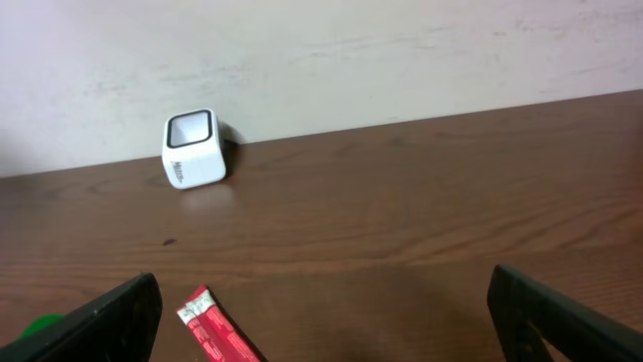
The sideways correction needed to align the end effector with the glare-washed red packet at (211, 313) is 3.8 inches left.
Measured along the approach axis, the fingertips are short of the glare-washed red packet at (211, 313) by 5.5 inches.
